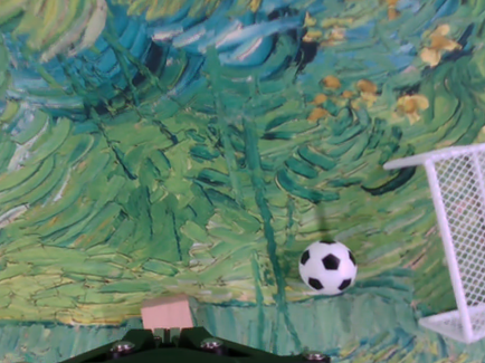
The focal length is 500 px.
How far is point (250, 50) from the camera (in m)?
0.353
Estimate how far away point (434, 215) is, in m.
0.353
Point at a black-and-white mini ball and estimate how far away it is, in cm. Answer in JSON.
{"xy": [326, 264], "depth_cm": 31.7}
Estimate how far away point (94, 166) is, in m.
0.348
